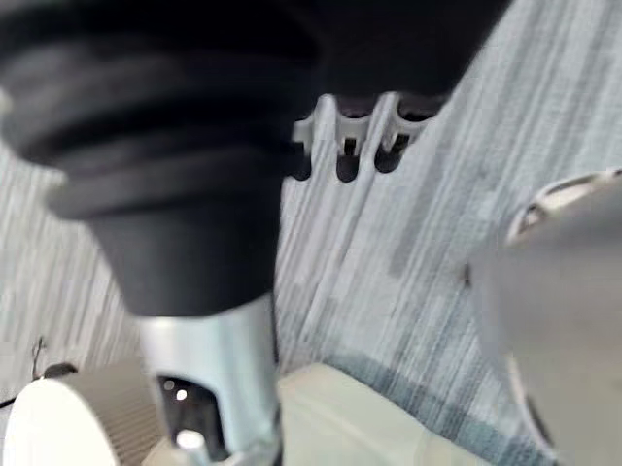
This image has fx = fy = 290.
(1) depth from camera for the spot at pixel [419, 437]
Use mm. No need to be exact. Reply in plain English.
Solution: Looking through the camera, the spot at pixel [419, 437] is about 504 millimeters away.
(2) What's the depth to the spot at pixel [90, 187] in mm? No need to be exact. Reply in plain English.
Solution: Along the camera's viewing axis, the spot at pixel [90, 187] is 52 millimeters out.
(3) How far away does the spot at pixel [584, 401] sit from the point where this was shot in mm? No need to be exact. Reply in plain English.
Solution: The range from the camera to the spot at pixel [584, 401] is 190 millimeters.
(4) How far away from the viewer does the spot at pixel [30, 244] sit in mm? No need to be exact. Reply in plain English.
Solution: The range from the camera to the spot at pixel [30, 244] is 1190 millimeters.
